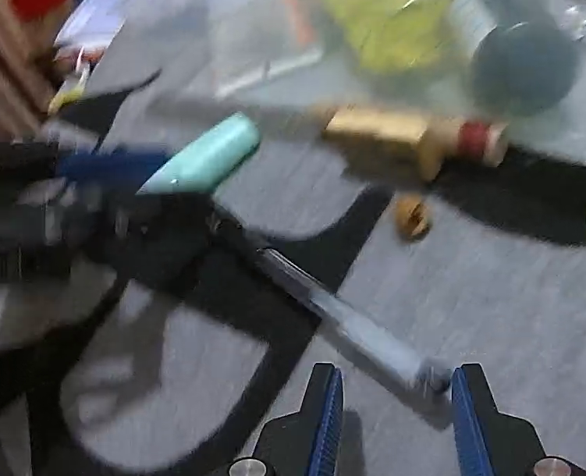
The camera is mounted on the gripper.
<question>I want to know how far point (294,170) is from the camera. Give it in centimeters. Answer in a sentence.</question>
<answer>Point (294,170) sits 20.4 cm from the camera.</answer>
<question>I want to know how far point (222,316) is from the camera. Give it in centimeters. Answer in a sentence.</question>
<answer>Point (222,316) sits 17.6 cm from the camera.</answer>
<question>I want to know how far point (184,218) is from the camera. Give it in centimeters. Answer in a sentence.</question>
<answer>Point (184,218) sits 19.1 cm from the camera.</answer>
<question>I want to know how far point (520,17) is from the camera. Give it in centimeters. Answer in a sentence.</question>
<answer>Point (520,17) sits 11.7 cm from the camera.</answer>
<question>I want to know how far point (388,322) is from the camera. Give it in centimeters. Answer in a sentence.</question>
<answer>Point (388,322) sits 14.8 cm from the camera.</answer>
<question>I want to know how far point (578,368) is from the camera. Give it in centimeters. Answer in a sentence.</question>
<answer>Point (578,368) sits 11.6 cm from the camera.</answer>
